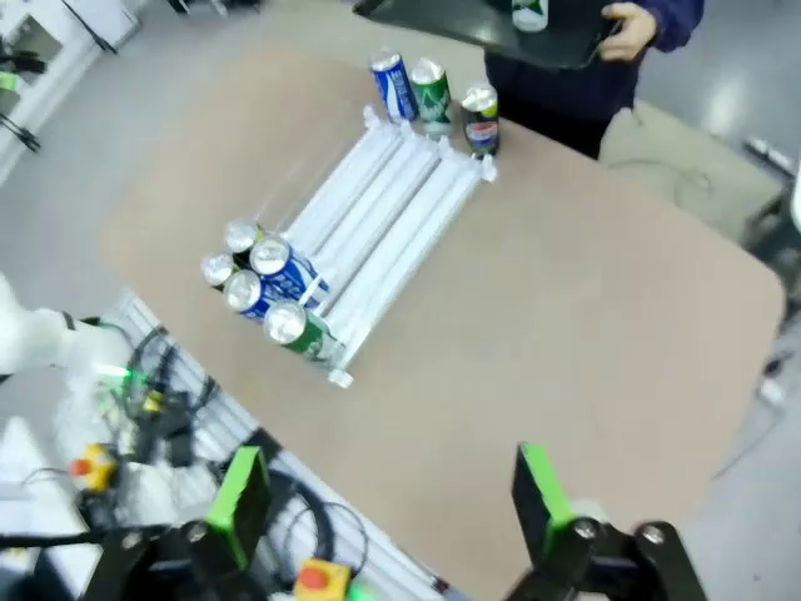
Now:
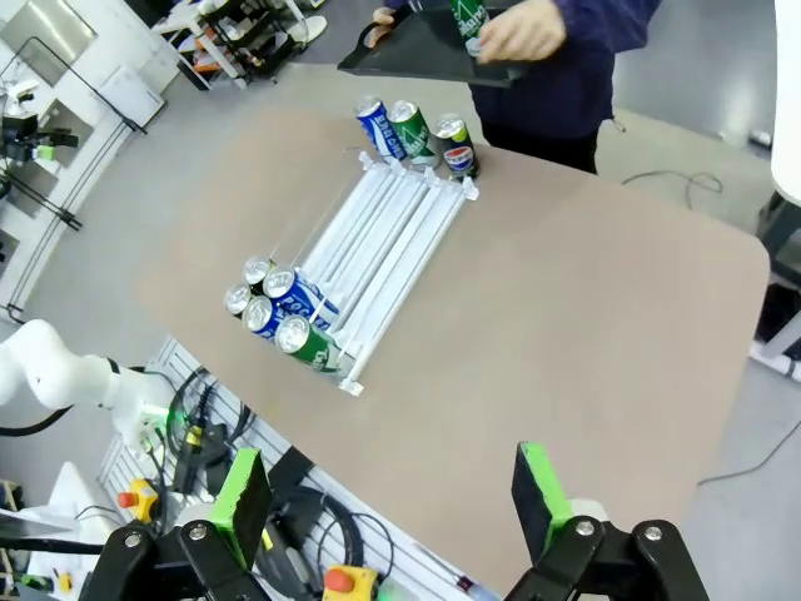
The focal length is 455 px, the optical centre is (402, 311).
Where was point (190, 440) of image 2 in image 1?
[149, 405]
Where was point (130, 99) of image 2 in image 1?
[104, 17]
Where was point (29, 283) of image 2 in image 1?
out of view
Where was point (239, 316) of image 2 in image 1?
[220, 288]
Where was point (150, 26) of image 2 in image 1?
out of view
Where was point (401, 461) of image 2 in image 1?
[391, 464]
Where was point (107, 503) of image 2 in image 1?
[55, 464]
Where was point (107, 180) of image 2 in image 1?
[71, 102]
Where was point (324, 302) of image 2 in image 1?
[318, 281]
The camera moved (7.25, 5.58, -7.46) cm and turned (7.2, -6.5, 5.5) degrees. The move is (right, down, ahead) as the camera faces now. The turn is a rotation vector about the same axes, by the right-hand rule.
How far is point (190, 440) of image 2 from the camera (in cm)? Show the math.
Match in image 1: (149, 405)
Lens distortion: too large to triangulate
Depth by eye: about 89.9 cm
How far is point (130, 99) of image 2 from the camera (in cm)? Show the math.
Match in image 1: (104, 17)
Lens distortion: too large to triangulate
Depth by eye: about 328.3 cm
